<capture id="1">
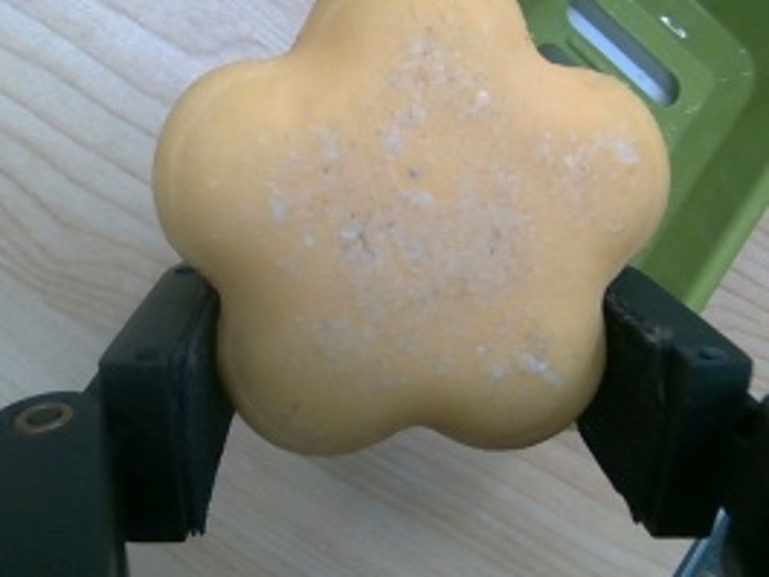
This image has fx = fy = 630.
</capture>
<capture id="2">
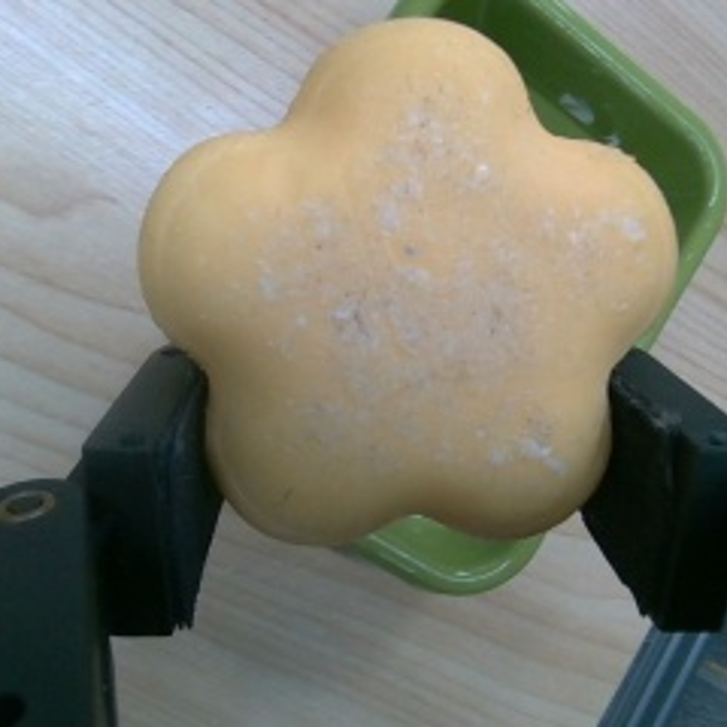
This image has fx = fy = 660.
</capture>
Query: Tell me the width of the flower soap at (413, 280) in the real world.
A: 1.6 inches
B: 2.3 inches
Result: B: 2.3 inches
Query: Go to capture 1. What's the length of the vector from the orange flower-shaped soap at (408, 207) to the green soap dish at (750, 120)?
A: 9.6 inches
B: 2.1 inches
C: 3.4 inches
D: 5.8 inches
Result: D: 5.8 inches
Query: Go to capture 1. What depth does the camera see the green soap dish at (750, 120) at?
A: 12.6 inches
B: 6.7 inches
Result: B: 6.7 inches
